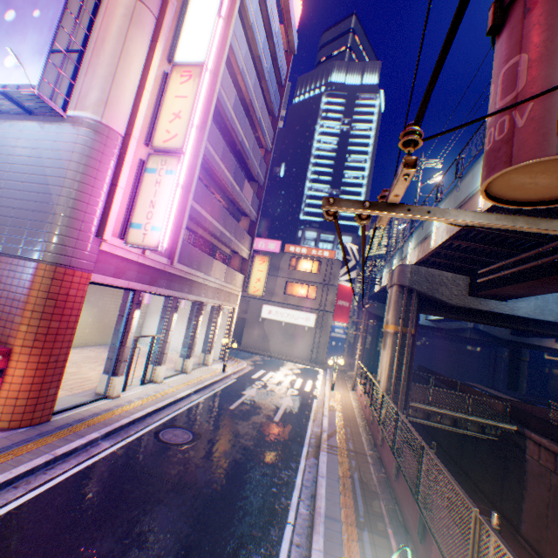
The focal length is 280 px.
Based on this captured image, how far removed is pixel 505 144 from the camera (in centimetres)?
201

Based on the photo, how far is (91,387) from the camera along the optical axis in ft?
37.4

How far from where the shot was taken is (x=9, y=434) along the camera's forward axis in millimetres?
7188

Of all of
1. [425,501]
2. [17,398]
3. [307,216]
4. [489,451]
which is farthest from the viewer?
[307,216]

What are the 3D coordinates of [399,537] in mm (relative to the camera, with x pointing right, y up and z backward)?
(2658, -5690, -6141)

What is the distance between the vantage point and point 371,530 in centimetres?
623

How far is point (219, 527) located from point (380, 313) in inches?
1619

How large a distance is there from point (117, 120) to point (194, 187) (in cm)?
450

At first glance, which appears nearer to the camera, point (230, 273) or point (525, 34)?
point (525, 34)

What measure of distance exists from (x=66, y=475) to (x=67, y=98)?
1045 centimetres

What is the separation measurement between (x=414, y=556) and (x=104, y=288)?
20100 mm

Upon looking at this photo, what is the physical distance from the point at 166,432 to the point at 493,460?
78.3 ft

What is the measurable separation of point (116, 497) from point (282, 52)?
28841 millimetres

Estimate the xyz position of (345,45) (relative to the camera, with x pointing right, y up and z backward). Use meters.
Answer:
(17.94, 62.75, -75.06)

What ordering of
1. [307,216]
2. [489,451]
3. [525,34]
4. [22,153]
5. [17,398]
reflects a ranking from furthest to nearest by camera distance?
[307,216] > [489,451] > [22,153] > [17,398] > [525,34]

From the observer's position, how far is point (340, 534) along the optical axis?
19.5 feet

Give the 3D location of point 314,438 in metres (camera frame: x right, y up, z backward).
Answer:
(1.40, -6.33, -11.09)

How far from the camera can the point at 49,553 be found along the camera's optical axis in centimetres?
457

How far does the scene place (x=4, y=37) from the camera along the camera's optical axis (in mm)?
8273

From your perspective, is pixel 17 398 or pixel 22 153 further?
pixel 22 153

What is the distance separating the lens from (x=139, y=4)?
918cm

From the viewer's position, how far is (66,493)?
5906mm

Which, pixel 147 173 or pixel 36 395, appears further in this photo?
pixel 147 173
